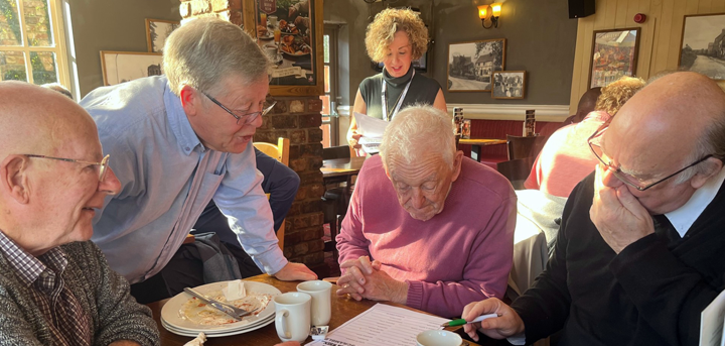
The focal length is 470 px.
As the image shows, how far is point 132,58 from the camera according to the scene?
4969 mm

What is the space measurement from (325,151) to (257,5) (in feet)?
6.64

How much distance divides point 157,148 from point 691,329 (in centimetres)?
144

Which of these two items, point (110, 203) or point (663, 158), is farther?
point (110, 203)

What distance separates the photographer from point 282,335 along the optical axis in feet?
3.47

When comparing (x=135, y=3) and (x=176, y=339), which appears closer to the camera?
(x=176, y=339)

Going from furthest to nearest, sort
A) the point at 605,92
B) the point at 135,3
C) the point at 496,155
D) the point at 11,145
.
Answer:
the point at 496,155, the point at 135,3, the point at 605,92, the point at 11,145

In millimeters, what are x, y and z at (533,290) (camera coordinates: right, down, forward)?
(534, 365, 1461)

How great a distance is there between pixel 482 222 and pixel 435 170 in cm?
23

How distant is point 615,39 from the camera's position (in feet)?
22.1

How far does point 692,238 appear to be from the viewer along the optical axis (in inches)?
42.0

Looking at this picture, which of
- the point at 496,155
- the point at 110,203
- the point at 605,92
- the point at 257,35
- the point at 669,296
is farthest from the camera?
the point at 496,155

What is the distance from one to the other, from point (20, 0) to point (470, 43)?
6287mm

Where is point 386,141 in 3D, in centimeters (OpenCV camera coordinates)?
(8, -10, 153)

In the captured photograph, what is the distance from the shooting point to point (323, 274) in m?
3.51

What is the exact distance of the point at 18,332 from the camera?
2.49 ft

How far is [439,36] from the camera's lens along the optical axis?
8516 mm

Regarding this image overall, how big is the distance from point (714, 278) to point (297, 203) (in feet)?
8.30

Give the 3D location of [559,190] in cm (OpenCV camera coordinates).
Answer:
(92, 8, 219)

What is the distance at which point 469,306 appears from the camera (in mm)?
1246

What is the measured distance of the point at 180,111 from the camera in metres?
1.42

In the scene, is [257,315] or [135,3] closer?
[257,315]

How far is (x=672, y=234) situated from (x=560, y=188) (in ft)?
3.57
